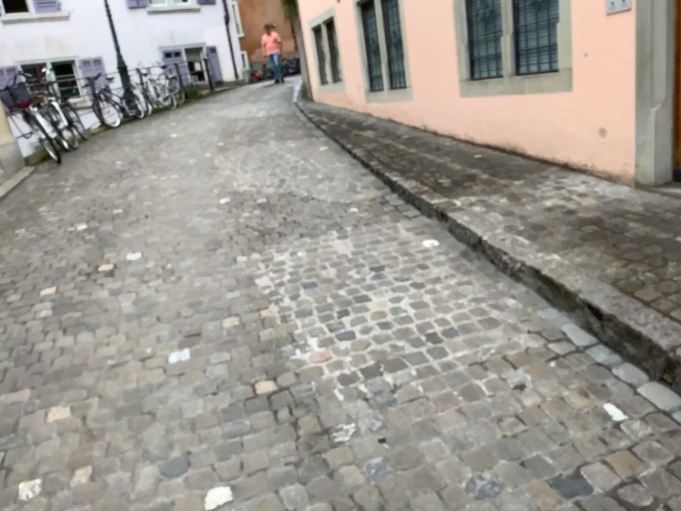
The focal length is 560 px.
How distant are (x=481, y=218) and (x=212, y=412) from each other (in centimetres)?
210

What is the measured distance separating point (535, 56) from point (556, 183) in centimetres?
113

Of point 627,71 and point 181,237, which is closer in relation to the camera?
point 627,71

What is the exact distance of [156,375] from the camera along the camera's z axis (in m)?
2.47

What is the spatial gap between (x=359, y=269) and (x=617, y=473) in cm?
184

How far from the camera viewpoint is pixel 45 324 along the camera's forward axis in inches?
120

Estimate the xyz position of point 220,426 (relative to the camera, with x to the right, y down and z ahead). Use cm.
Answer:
(-43, 65, 212)

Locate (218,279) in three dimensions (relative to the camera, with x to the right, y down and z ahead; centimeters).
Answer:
(-70, 14, 335)

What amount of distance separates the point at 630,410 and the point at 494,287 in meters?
1.03

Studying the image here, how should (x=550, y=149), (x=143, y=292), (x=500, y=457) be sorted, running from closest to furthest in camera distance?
(x=500, y=457) → (x=143, y=292) → (x=550, y=149)

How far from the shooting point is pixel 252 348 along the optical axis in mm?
2602

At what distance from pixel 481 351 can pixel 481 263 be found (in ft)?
3.03

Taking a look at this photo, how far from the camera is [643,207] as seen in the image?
3.44m

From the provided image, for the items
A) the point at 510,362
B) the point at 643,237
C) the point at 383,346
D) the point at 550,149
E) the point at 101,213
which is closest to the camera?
the point at 510,362

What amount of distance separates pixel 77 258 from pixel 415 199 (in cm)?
252

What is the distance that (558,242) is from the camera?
9.90 feet

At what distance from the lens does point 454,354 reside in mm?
2395

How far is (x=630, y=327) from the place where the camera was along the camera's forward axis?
2.22 m

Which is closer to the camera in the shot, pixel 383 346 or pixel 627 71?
pixel 383 346

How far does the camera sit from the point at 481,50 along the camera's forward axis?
4.86 metres

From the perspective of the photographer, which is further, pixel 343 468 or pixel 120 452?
pixel 120 452

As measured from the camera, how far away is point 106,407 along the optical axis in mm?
2297

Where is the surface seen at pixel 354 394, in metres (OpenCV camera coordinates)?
(0.08, 0.55, 2.21)
